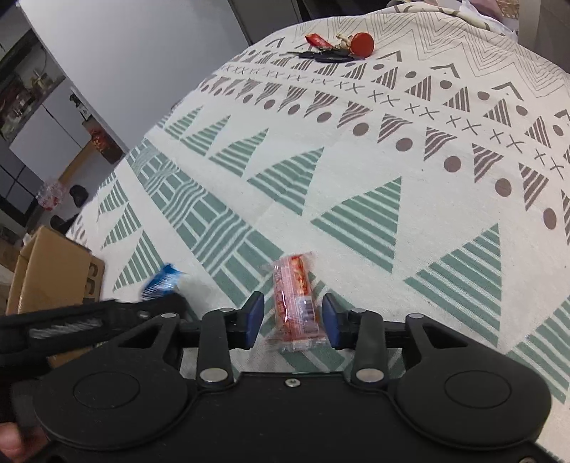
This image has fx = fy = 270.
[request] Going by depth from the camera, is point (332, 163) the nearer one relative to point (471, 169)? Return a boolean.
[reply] false
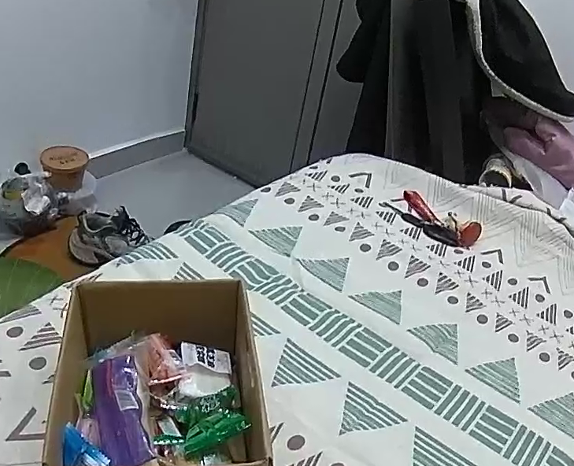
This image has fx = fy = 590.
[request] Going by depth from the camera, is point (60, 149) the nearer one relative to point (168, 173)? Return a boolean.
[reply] true
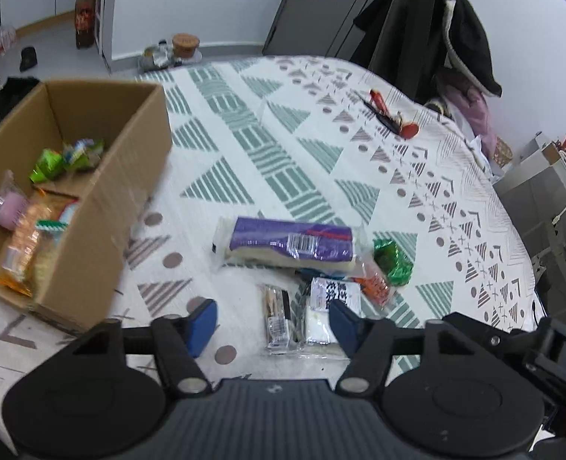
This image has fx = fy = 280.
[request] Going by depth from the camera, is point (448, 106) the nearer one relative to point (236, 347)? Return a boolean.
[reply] false
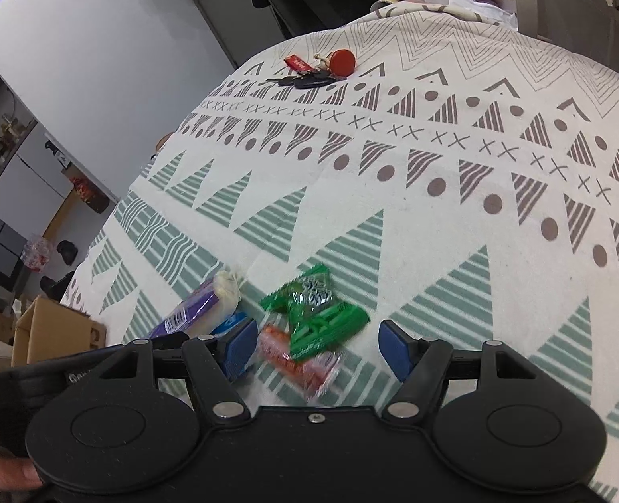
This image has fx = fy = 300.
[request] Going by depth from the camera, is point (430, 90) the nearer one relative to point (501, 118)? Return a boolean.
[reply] false
